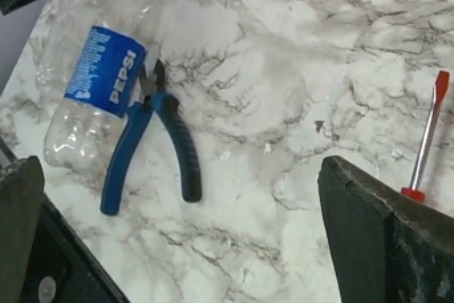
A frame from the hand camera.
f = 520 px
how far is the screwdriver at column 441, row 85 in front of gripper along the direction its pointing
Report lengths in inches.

4.9 inches

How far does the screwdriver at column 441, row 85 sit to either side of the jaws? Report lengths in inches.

5.9 inches right

